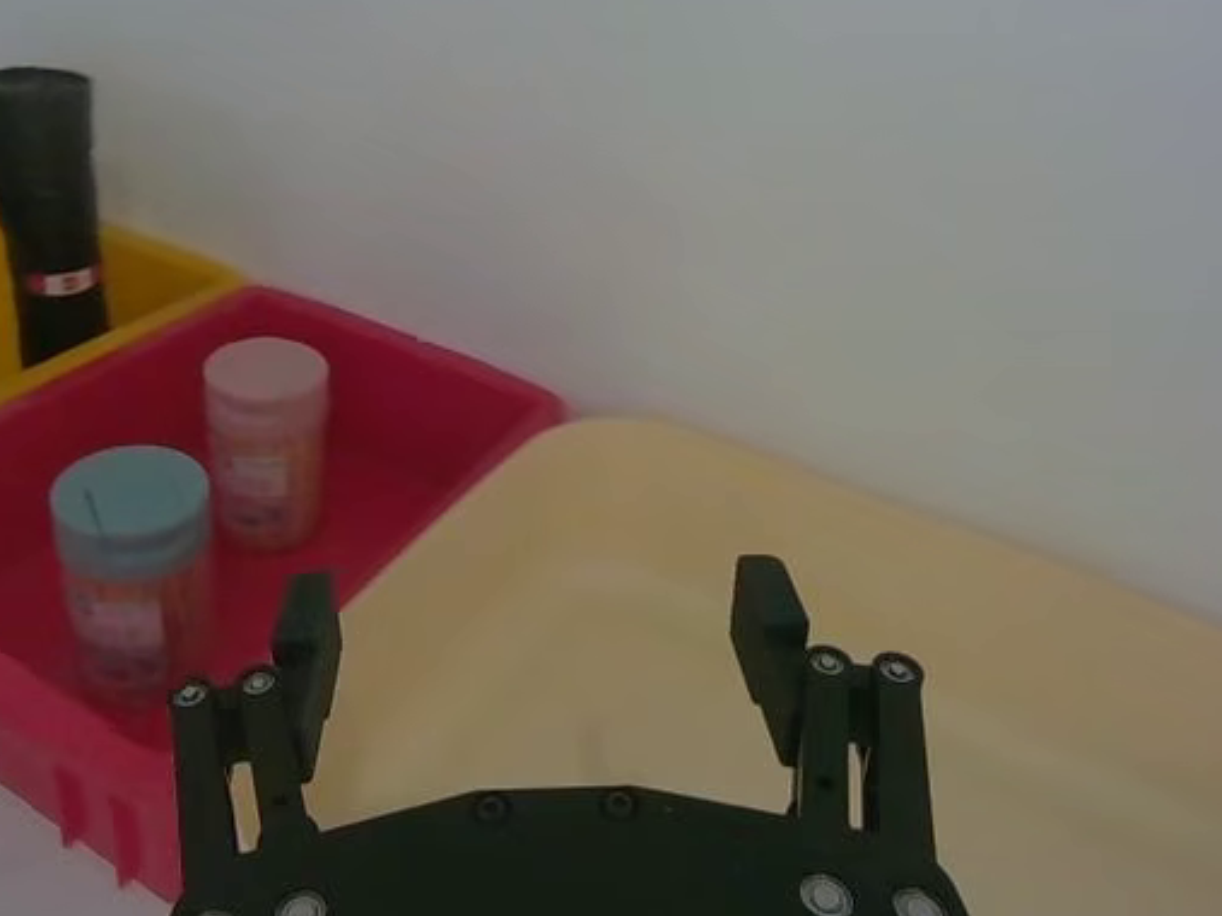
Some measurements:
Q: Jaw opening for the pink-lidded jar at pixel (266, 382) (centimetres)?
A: 4.4 cm.
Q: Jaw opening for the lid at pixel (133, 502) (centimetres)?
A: 4.8 cm.
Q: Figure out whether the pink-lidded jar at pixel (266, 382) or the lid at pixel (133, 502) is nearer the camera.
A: The lid.
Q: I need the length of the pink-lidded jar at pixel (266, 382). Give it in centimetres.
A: 8.9 cm.
